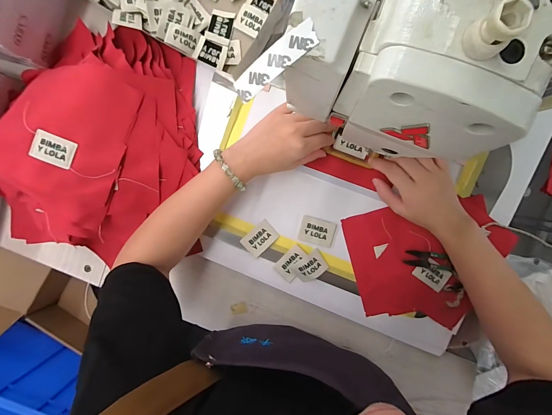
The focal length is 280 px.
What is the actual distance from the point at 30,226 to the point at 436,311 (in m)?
0.64

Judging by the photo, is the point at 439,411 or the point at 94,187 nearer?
the point at 94,187

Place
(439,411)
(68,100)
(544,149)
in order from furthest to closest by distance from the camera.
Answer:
(439,411), (544,149), (68,100)

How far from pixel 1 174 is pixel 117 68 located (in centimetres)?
20.8

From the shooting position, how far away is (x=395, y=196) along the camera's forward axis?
37.4cm

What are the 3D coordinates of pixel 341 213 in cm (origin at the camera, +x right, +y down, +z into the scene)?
(9.5, 0.9, 40.6)

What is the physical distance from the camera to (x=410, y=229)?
0.40m

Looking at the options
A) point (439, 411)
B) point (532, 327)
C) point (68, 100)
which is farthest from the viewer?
point (439, 411)

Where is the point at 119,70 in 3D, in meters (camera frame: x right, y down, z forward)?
(-0.204, -0.178, 0.365)

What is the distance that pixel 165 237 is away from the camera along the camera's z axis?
33.4cm

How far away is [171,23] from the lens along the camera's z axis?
1.259ft

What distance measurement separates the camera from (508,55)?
0.14 meters

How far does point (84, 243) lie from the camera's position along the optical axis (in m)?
0.41

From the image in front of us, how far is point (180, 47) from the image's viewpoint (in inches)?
15.22

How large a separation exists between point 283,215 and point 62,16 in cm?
45.5

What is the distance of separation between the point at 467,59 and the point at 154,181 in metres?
0.37

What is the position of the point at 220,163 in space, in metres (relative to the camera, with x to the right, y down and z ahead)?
(-0.071, -0.055, 0.354)

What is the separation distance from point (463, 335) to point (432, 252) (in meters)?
0.14

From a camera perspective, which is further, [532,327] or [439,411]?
[439,411]

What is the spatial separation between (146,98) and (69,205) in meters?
0.17

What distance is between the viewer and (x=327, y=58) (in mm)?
162

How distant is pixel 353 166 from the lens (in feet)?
1.30

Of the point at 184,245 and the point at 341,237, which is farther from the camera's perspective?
the point at 341,237
